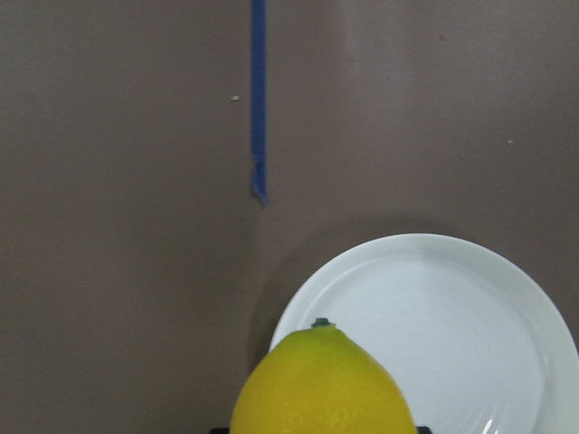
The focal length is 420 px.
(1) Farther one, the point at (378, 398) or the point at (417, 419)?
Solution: the point at (417, 419)
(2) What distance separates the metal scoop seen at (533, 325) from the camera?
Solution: not in this picture
